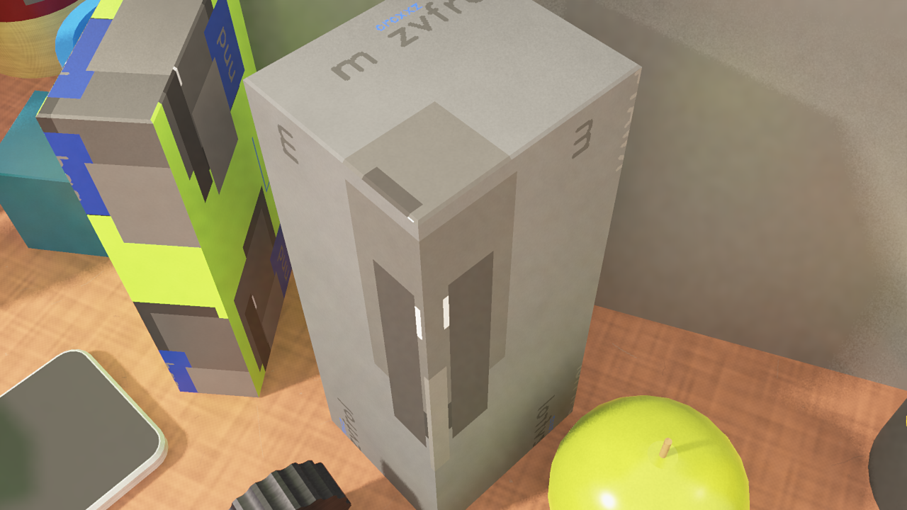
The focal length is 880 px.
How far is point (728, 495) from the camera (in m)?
0.293
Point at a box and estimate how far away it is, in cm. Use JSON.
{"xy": [446, 225], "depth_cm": 20.4}
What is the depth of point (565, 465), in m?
0.309
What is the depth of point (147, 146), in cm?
26.1
